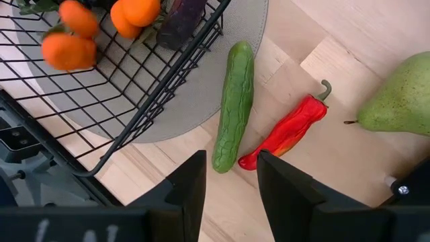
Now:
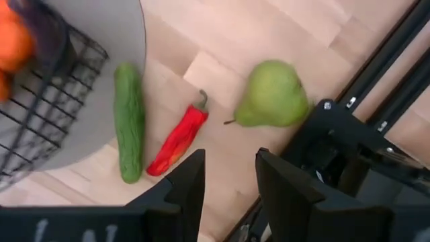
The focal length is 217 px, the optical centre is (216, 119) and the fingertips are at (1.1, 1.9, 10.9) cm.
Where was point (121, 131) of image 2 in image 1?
[229, 112]
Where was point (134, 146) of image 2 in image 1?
[236, 131]
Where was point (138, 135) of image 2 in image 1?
[244, 120]
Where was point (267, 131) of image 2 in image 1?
[392, 141]
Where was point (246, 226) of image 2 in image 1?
out of view
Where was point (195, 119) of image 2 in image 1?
[314, 112]
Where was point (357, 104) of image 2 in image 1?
out of view
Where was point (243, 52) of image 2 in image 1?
[380, 43]
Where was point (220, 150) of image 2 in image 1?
[329, 153]
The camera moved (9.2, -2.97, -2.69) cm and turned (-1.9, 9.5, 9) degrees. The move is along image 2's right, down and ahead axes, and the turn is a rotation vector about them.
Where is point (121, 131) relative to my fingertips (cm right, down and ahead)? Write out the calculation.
Match in image 1: (229, 112)
Lens distortion: small
With the camera's turn undone = (229, 112) rotated by (1.9, -9.5, -9) degrees = (191, 106)
Disparity in x = 191 - 121 = 70 px
Pixels from centre = 191 - 216 = -25 px
Depth = (focal length · move right - pixels from centre · move ahead) / disparity = (217 · 9.2 - (-25) · (-2.69)) / 70 = (1996.4 - 67.25) / 70 = 1929.15 / 70 = 27.6 cm
Right of the camera = (x - centre x) · depth / focal length = (121 - 216) · 27.6 / 217 = -12.1 cm
Down from the camera = (y - centre y) · depth / focal length = (131 - 119) · 27.6 / 217 = 1.5 cm
Offset = (right, down, depth) - fingertips = (-12.1, 1.5, 27.6) - (1.1, 1.9, 10.9) = (-13.2, -0.4, 16.7) cm
If I closed now, would that point be between the fingertips? no
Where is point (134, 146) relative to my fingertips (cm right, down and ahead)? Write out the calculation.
Match in image 1: (236, 131)
Lens distortion: small
With the camera's turn undone = (236, 131) rotated by (1.9, -9.5, -9) degrees = (201, 123)
Disparity in x = 201 - 134 = 67 px
Pixels from centre = 201 - 216 = -15 px
Depth = (focal length · move right - pixels from centre · move ahead) / disparity = (217 · 9.2 - (-15) · (-2.69)) / 67 = (1996.4 - 40.35) / 67 = 1956.05 / 67 = 29.2 cm
Right of the camera = (x - centre x) · depth / focal length = (134 - 216) · 29.2 / 217 = -11.0 cm
Down from the camera = (y - centre y) · depth / focal length = (146 - 119) · 29.2 / 217 = 3.6 cm
Offset = (right, down, depth) - fingertips = (-11.0, 3.6, 29.2) - (1.1, 1.9, 10.9) = (-12.1, 1.7, 18.3) cm
If I closed now, would that point be between the fingertips? no
